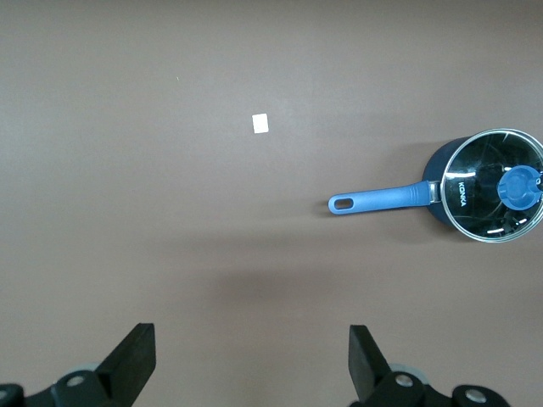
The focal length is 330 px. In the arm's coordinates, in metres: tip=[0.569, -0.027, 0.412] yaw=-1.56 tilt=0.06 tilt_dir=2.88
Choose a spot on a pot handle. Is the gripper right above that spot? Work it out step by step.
Pot handle: pixel (416, 194)
Where the gripper would land: (272, 208)
Error right in the picture ≈ 0.218 m
Error up in the picture ≈ 0.029 m
Picture right, in the arm's axes = (cos(yaw), sin(yaw)) = (cos(-1.56), sin(-1.56)) = (0.011, -1.000)
Picture up, in the arm's axes = (-sin(yaw), cos(yaw)) = (1.000, 0.011)
Move = error right × picture right + error up × picture up = 0.218 × (0.011, -1.000) + 0.029 × (1.000, 0.011) = (0.031, -0.218) m
New position = tip + move = (0.569, -0.027) + (0.031, -0.218) = (0.600, -0.245) m
Length of the move = √(0.031² + (-0.218)²) = 0.220 m
Lined up (within 0.02 m)? 0.220 ≥ 0.02, so no
